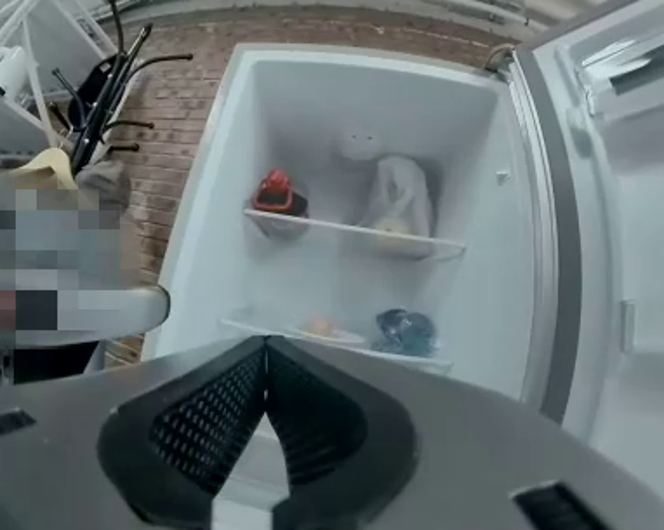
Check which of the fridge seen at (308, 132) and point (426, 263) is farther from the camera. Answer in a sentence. Between the fridge seen at (308, 132) and point (426, 263), the one lying at greater depth is point (426, 263).
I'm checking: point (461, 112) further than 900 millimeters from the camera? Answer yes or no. no
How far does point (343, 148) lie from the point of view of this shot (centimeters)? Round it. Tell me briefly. The camera is separated from point (343, 148) by 55 centimeters.
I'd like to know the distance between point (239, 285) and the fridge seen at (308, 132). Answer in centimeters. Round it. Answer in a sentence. The real-world distance between point (239, 285) and the fridge seen at (308, 132) is approximately 35 centimeters.
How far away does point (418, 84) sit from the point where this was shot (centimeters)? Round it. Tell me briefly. The depth of point (418, 84) is 35 centimeters.
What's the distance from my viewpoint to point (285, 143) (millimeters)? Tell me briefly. The camera sees point (285, 143) at a depth of 557 millimeters.
